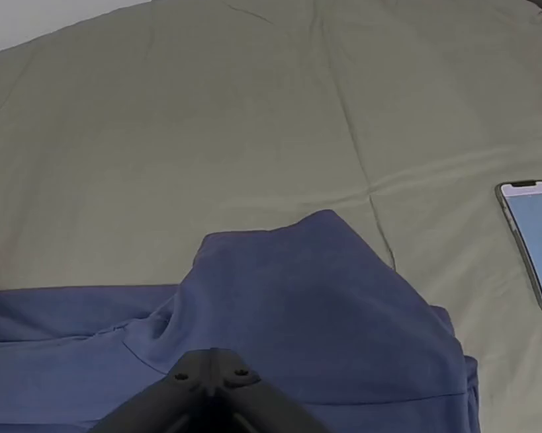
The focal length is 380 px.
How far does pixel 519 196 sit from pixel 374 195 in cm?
15.9

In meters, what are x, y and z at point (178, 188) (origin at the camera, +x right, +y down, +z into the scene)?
(-0.099, -0.030, 0.393)

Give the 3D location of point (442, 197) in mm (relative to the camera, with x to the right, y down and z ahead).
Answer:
(173, -17, 356)

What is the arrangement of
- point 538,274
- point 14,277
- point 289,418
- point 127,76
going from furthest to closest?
1. point 127,76
2. point 14,277
3. point 538,274
4. point 289,418

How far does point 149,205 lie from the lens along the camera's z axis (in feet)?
1.243

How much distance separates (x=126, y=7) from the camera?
2.972ft

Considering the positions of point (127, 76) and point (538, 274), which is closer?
point (538, 274)

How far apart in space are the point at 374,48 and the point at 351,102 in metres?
0.161

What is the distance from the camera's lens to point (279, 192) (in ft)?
1.240

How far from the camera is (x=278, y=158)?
0.410 m

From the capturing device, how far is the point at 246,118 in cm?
46.2

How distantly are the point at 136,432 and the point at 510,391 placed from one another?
11.16 inches

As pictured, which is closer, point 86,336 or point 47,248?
point 86,336

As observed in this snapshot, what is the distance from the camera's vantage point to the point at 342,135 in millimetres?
426

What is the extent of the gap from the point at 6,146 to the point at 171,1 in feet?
2.040

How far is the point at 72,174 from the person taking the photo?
0.421 m

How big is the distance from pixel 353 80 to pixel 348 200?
0.218 meters

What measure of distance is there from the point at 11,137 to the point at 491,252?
26.46 inches

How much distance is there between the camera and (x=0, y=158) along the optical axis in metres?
0.465

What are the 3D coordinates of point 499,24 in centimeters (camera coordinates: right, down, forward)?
(43.5, -33.9, 55.8)

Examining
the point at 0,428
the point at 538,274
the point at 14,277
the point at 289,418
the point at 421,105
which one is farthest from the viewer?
the point at 421,105

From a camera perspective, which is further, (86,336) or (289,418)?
(86,336)

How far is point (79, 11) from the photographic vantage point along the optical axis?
3.211 feet
